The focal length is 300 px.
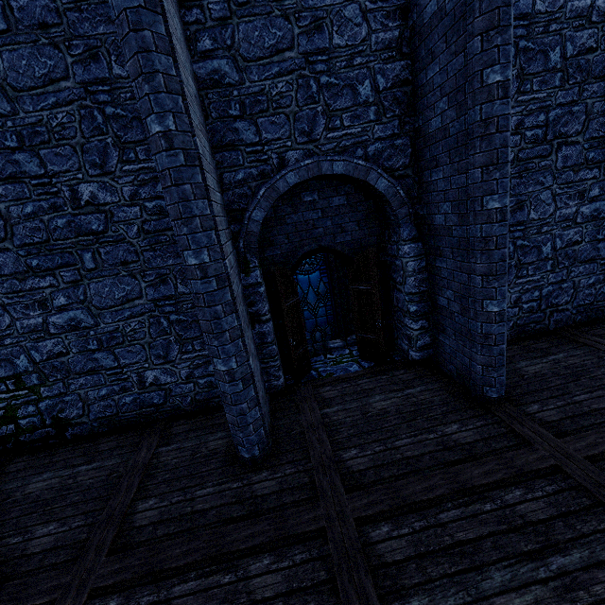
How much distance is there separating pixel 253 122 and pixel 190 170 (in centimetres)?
216

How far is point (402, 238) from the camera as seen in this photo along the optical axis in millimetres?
5871

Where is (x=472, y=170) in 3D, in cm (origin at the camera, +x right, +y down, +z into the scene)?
(236, -183, 420)

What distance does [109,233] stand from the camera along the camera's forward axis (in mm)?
5223

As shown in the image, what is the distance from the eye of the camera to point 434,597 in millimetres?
2771

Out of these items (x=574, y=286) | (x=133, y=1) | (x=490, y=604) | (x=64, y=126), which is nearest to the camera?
(x=490, y=604)

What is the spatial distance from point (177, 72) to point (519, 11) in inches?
232

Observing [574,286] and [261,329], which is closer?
[261,329]

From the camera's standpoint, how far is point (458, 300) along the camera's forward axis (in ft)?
17.0

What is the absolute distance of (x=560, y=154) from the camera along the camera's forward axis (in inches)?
233

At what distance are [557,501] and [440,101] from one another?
5.47 m

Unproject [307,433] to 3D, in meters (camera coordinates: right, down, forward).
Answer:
(0.09, 2.19, 5.06)

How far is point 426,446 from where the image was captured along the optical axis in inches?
174

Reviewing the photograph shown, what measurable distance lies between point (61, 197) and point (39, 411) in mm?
4112

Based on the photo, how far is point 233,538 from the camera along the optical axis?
358 cm

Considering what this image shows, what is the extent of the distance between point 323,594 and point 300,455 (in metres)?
1.82

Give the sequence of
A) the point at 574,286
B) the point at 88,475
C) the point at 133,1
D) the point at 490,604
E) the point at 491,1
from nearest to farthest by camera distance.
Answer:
the point at 490,604 < the point at 133,1 < the point at 491,1 < the point at 88,475 < the point at 574,286

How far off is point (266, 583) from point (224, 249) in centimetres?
382

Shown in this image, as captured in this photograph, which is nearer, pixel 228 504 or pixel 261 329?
pixel 228 504

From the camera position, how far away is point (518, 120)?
5.63 metres

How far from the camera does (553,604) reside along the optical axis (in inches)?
102

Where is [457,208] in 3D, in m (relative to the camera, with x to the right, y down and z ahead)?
(2.41, -1.47, 4.72)

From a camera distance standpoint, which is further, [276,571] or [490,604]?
[276,571]
